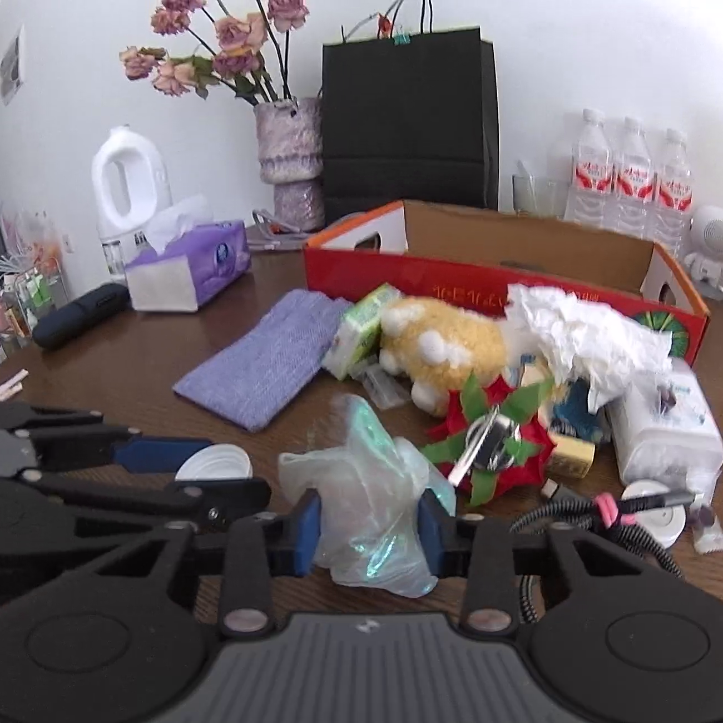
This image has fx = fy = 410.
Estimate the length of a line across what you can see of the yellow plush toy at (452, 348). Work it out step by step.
Physical size ≈ 6.6 cm
Edges: (433, 414), (464, 309)
Size in pixels = √((464 - 433)² + (414 - 309)²) = 109 px
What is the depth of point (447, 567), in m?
0.09
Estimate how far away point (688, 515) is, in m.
0.16
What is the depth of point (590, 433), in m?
0.21
